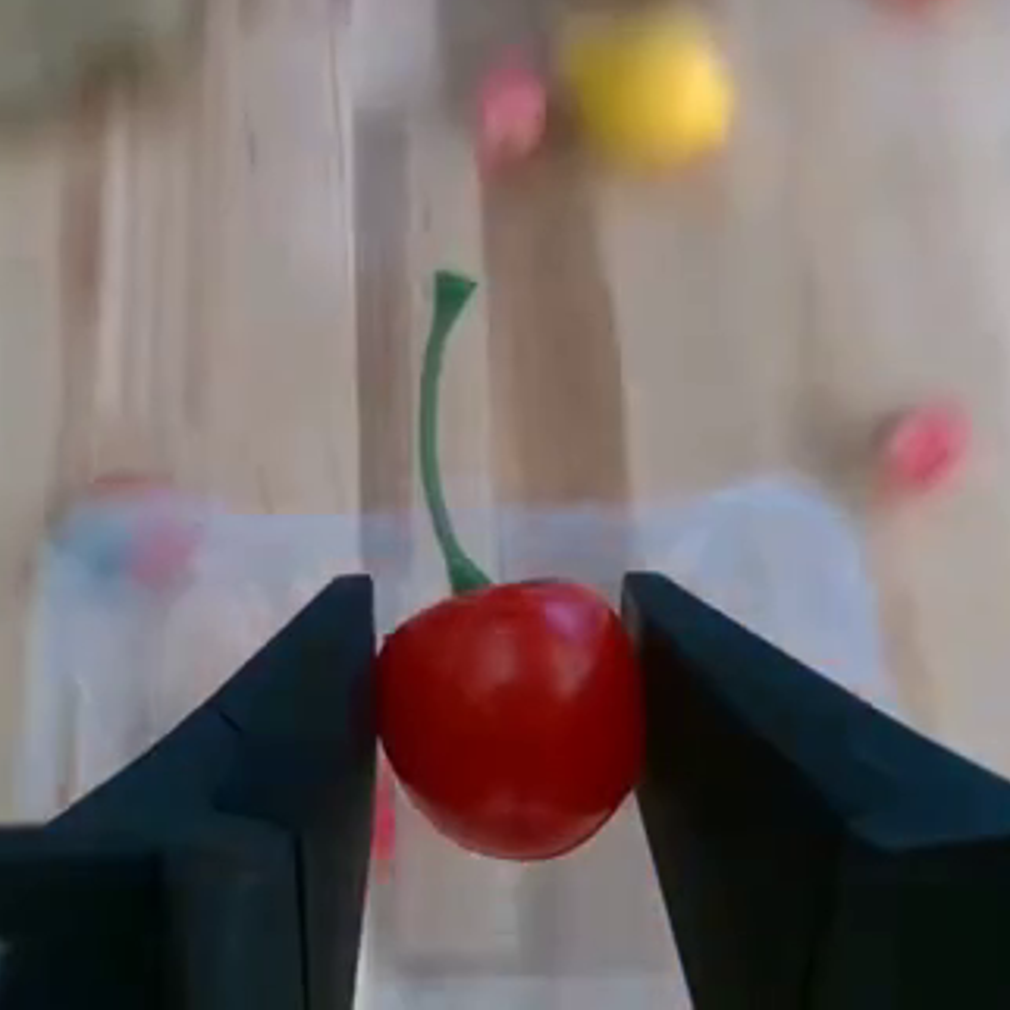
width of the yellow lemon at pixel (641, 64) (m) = 0.052
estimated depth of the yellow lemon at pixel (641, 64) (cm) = 32.7
